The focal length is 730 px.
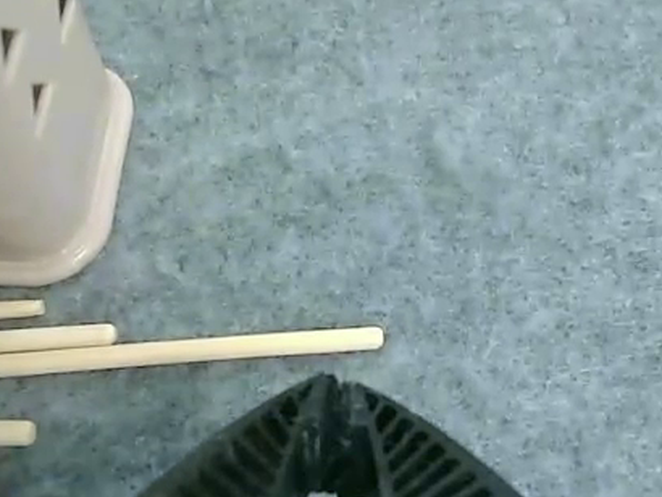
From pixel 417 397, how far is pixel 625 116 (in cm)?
11.1

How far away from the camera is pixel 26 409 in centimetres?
17.6

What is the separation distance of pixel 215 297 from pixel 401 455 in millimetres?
91

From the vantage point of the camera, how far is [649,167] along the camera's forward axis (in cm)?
20.8

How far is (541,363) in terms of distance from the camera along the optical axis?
0.586 ft

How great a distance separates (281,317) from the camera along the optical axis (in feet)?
0.610

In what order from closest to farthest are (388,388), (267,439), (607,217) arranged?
(267,439) → (388,388) → (607,217)

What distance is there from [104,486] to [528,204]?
0.130 metres

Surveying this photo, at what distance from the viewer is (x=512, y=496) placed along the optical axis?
0.095 meters

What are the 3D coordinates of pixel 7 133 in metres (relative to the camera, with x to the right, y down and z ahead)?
(-0.065, -0.023, 0.153)

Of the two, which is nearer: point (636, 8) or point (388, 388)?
point (388, 388)

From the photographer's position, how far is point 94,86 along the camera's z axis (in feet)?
0.642

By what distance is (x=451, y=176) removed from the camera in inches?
8.13

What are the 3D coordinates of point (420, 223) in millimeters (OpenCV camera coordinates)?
(25, -7, 199)

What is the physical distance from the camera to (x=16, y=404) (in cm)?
17.7

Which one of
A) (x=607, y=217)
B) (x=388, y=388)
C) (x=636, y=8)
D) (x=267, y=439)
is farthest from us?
(x=636, y=8)

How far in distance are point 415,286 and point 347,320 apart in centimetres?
2.0

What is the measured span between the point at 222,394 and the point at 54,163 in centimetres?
6.6

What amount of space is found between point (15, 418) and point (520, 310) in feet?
0.409

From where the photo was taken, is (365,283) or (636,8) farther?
(636,8)

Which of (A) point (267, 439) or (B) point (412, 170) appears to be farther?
(B) point (412, 170)

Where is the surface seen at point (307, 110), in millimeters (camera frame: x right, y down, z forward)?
(-7, -41, 219)

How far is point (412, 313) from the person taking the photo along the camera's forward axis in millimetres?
186
